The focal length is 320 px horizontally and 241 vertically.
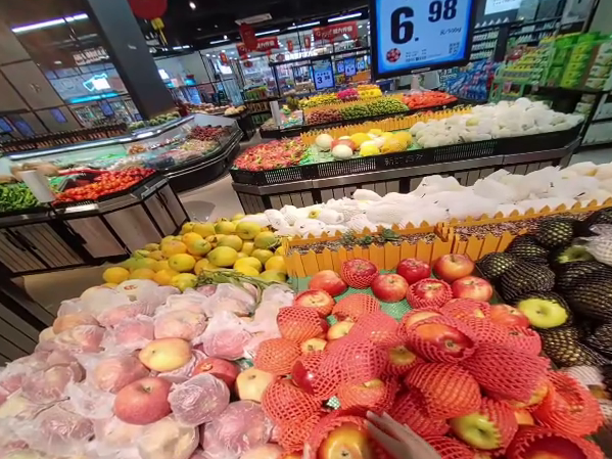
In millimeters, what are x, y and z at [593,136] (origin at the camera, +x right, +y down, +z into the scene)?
(4044, -1684, 4899)

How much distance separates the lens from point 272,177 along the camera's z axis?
2.592 m

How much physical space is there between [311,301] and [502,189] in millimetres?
832

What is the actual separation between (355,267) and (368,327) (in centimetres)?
23.8

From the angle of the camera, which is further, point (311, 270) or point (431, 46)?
point (311, 270)

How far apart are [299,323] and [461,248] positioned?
1.531 feet

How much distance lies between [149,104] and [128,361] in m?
0.569

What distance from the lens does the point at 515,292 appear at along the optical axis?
23.28 inches

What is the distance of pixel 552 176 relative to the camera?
3.465 ft

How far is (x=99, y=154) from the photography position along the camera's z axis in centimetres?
609.3

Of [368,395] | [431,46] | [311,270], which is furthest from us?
[311,270]

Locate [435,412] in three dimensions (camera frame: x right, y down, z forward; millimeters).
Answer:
(160, 296, 347)

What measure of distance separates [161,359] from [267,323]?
0.207m

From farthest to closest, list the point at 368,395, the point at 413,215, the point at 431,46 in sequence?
the point at 413,215 > the point at 431,46 > the point at 368,395

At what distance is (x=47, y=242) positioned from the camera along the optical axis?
11.487ft

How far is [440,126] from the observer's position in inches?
106.53

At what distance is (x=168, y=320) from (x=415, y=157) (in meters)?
2.489

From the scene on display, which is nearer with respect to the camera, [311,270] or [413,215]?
[311,270]

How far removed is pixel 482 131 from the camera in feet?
8.443

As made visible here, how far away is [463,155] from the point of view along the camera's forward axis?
2.717 meters

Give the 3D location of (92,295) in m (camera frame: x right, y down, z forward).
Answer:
(-0.533, 0.219, 0.779)

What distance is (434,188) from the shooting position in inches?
48.55
